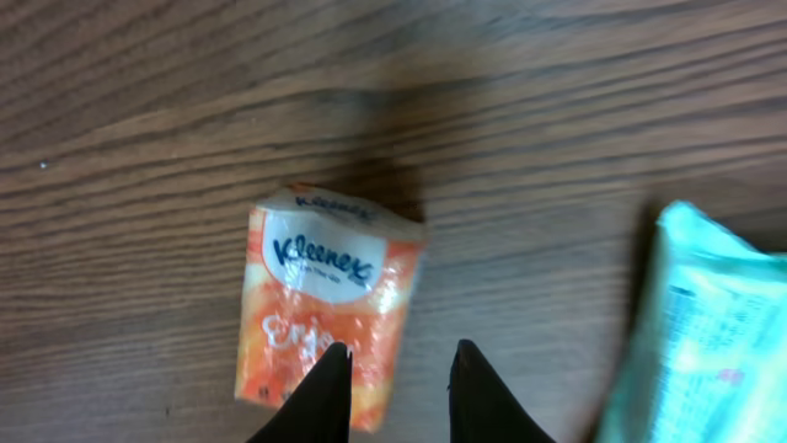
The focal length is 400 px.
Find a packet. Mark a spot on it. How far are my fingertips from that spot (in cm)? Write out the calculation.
Where the fingertips would meet: pixel (390, 364), depth ≈ 9.5 cm
Packet: pixel (335, 252), depth ≈ 11.4 cm
Ahead = object depth - fingertip depth = 11.4 - 9.5 = 1.9 cm
Right of the fingertips ≈ -1.6 cm
Down from the fingertips ≈ -2.5 cm
Total distance = √(ahead² + right² + down²) = √(1.9² + (-1.6)² + (-2.5)²) = 3.5 cm
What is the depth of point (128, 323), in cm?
16.9
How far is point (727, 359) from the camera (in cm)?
11.6
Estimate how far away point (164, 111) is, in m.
0.137
